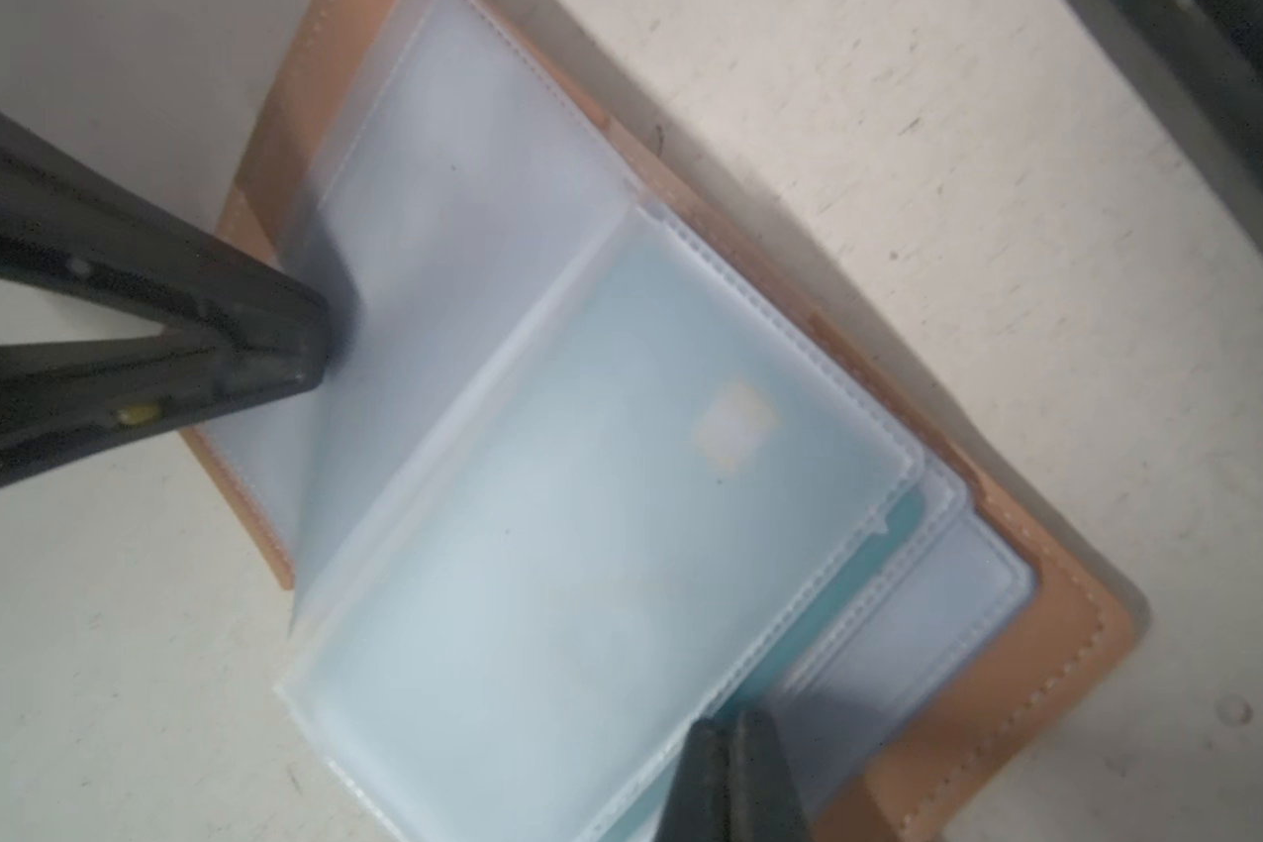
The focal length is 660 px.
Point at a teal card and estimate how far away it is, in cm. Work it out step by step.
Position in the image: (599, 499)
Edges: (375, 804), (803, 344)
Apparent size = √((803 - 375)² + (804 - 344)²) = 628 px
True size ≈ 9.9 cm
Distance from the camera = focal length · true size / apparent size = 660 · 9.9 / 628 = 10.4 cm
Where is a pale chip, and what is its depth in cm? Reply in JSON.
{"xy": [738, 425], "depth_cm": 9.3}
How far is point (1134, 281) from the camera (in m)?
0.087
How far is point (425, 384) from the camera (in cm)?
11.1
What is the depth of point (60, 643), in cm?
15.6
